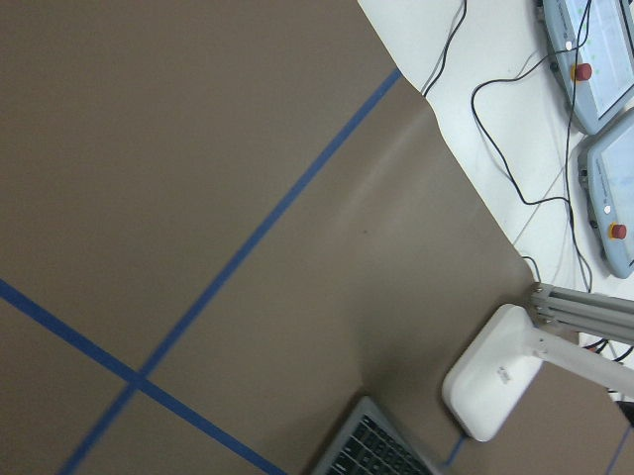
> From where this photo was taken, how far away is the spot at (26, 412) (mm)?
approximately 356 mm
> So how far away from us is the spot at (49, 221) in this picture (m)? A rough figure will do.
approximately 0.35 m
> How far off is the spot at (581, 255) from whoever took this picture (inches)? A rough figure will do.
approximately 29 in
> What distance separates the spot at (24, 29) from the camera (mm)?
approximately 321 mm
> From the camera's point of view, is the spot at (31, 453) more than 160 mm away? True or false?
true
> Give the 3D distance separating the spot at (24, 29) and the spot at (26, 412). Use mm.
approximately 285 mm
